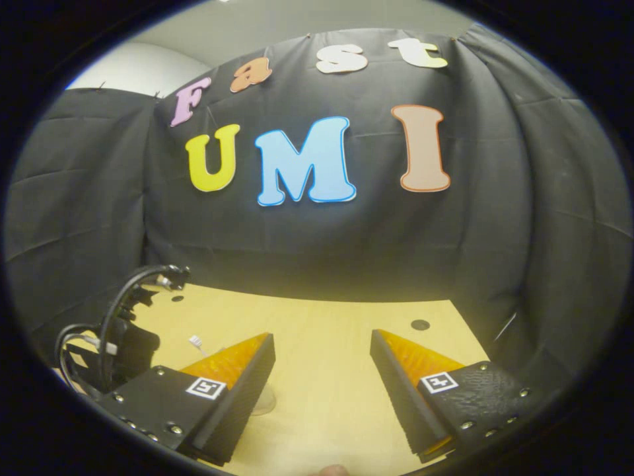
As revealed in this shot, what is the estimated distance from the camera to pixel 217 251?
2.733 ft

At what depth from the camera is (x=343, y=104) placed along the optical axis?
1.823ft

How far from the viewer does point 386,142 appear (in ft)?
1.739

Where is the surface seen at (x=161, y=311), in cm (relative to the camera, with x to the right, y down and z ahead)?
(-57.2, 30.0, 57.5)

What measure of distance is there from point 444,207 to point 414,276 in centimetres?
25.3

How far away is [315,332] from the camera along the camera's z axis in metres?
0.529

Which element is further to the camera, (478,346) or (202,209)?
(202,209)

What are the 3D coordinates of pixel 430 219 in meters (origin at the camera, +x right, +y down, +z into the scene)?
(0.323, -0.060, 0.538)

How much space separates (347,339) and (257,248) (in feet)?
1.575

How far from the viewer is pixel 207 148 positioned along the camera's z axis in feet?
2.539

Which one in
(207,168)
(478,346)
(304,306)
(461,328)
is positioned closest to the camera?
(478,346)

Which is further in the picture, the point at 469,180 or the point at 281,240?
the point at 281,240

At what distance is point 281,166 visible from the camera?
670 millimetres

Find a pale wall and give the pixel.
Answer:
(291,16)

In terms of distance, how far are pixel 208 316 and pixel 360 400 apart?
1.780 feet

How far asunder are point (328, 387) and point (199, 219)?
2.840ft

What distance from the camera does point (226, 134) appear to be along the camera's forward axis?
0.734 metres

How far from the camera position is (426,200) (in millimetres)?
529
